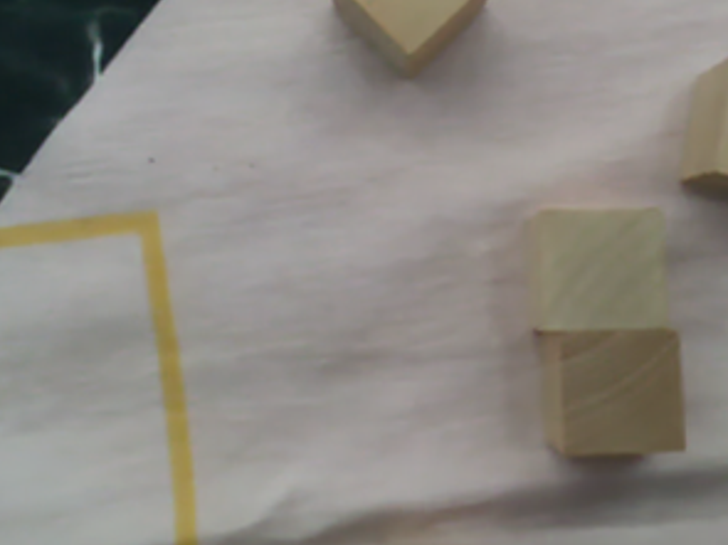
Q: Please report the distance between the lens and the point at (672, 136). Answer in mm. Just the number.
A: 296
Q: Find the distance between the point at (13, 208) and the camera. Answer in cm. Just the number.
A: 30
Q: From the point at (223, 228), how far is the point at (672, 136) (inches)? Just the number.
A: 5
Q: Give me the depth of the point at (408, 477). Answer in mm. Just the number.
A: 294
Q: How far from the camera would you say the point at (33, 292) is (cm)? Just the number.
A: 30
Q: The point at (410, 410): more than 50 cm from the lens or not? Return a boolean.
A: false
